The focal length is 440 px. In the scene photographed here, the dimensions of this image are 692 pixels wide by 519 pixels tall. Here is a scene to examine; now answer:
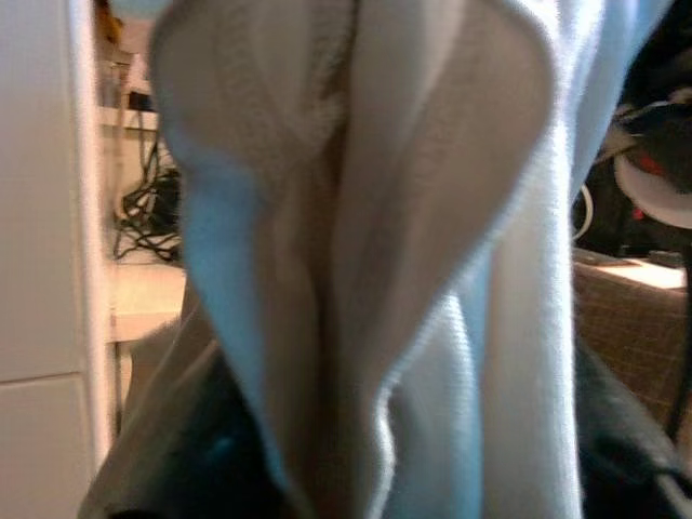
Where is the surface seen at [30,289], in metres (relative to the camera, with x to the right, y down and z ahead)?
(-0.183, 0.016, 0.249)

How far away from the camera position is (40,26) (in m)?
0.221

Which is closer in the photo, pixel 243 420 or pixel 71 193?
pixel 243 420

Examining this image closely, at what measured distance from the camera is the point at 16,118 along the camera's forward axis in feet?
0.736

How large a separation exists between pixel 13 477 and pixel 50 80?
24.3cm

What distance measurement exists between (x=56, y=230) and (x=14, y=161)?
4.1 cm

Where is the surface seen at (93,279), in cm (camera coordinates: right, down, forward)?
(-15.6, 1.1, 26.4)

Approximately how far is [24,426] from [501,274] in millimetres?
324

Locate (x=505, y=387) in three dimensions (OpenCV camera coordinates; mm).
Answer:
(20, 16, 57)

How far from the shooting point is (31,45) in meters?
0.221

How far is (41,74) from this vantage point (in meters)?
0.226

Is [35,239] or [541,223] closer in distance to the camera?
[541,223]

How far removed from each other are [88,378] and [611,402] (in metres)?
0.305

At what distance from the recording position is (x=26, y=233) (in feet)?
0.788

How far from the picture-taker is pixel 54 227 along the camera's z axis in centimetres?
24.6

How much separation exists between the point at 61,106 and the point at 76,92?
0.011 metres

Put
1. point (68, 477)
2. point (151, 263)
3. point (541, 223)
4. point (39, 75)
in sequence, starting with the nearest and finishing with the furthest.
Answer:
point (541, 223) → point (39, 75) → point (68, 477) → point (151, 263)

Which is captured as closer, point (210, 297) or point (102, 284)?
point (210, 297)

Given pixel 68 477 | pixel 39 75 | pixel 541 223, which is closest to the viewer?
pixel 541 223

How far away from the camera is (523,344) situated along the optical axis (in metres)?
0.056

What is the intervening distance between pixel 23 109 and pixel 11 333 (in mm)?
126

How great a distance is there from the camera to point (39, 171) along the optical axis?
0.235 metres

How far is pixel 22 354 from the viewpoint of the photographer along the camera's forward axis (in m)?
0.257
